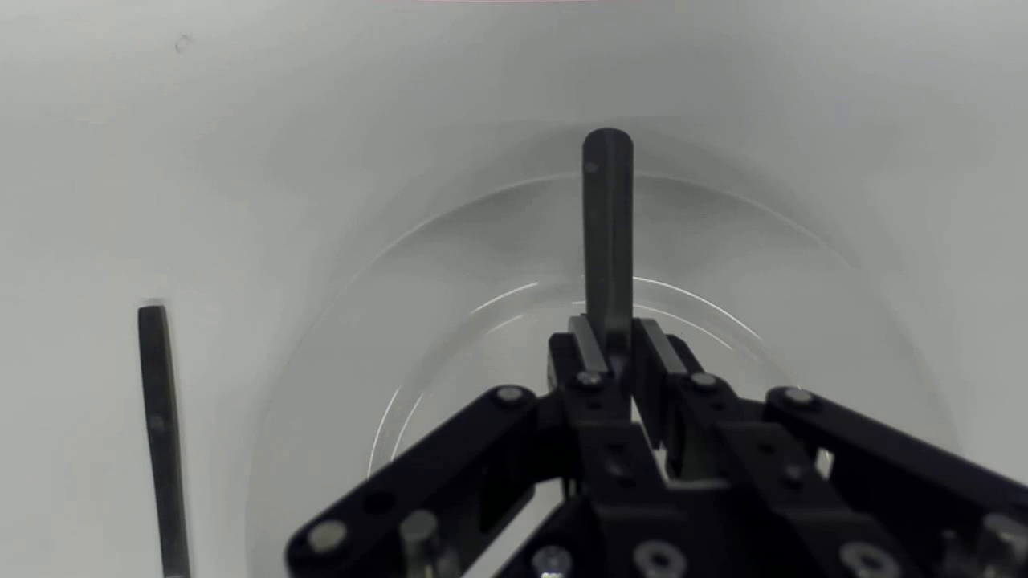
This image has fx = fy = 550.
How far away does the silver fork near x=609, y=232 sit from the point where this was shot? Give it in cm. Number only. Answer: 16.4
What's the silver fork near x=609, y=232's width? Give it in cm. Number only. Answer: 1.5
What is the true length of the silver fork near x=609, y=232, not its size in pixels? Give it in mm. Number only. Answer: 65
